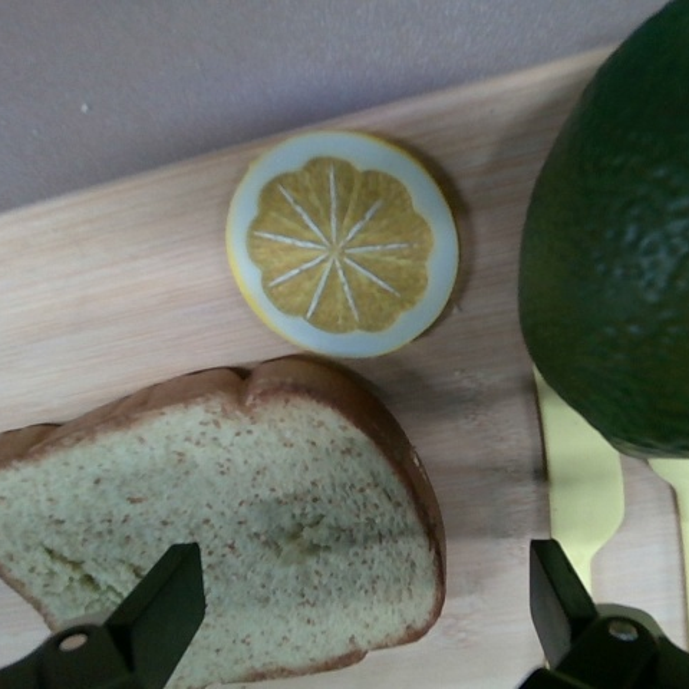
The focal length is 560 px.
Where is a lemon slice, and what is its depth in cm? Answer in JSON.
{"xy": [340, 237], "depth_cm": 13.9}
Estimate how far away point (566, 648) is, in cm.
11.3
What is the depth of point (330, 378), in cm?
15.3
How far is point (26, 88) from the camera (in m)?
0.144
